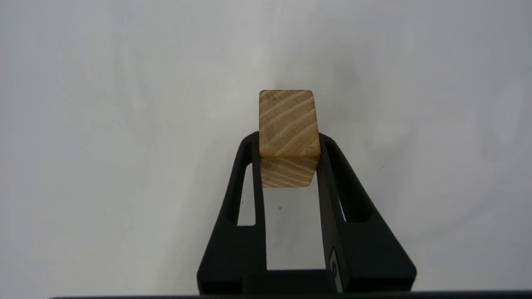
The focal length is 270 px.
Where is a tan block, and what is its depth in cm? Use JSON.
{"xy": [289, 135], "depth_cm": 11.7}
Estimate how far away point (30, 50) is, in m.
0.163
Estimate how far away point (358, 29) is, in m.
0.149
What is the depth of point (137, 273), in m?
0.199
